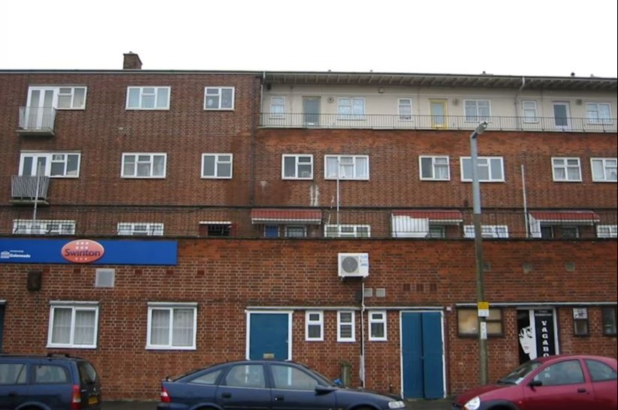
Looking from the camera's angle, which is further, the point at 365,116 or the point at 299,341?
the point at 365,116

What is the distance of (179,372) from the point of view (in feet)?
53.7

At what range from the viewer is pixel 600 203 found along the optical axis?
86.7 feet

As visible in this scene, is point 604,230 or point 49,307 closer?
point 49,307

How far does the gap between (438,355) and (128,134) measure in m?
16.7

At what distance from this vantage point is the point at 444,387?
16.4 m

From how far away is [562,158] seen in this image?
26.8 meters

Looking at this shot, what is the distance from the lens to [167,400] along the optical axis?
36.4 feet

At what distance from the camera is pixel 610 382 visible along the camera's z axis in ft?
36.5

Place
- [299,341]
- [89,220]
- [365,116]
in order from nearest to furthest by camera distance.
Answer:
1. [299,341]
2. [89,220]
3. [365,116]

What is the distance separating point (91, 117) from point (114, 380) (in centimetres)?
1411

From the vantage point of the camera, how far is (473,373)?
16.5 metres

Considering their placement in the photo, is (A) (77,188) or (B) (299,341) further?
(A) (77,188)

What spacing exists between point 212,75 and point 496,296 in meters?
16.2

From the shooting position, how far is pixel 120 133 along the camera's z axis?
87.0 ft

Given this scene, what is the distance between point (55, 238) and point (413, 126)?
680 inches

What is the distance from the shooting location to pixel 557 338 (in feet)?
55.4

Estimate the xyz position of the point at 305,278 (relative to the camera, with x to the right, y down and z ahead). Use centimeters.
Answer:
(-8, 204, 1697)

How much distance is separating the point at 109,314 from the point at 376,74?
16842 millimetres

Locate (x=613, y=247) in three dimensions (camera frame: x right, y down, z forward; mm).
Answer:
(8733, 1215, 17469)

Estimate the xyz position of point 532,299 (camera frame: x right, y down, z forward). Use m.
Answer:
(6.20, 2.62, 16.95)

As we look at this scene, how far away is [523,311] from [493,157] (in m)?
10.9

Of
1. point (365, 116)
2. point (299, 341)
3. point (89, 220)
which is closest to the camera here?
point (299, 341)
